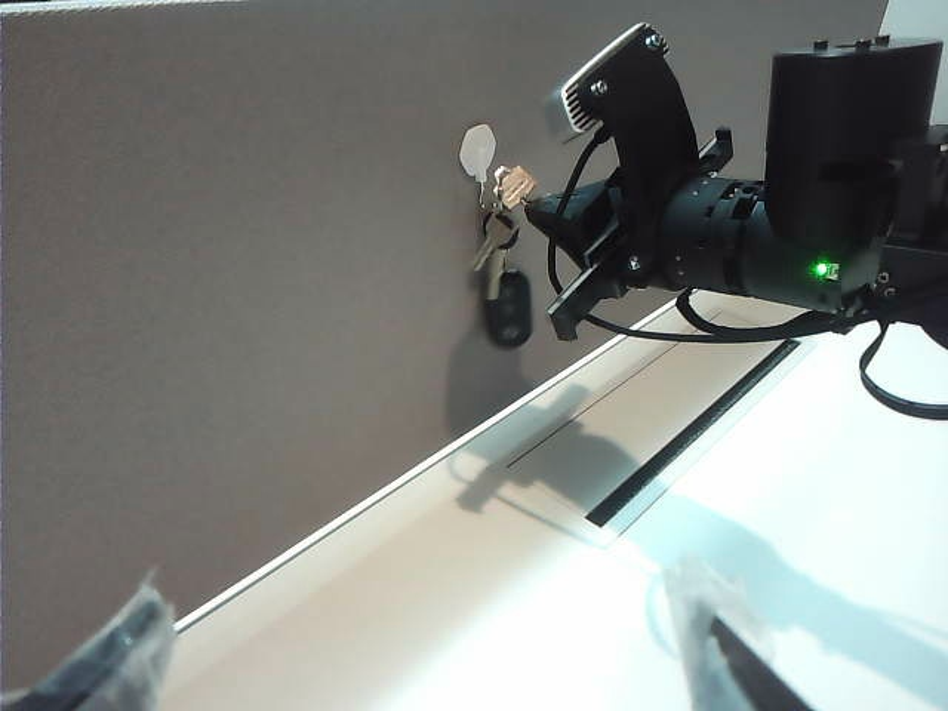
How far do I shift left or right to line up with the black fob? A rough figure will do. 0.02 metres right
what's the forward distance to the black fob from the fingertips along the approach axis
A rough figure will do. 0.39 metres
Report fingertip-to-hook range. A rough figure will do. 0.37 metres
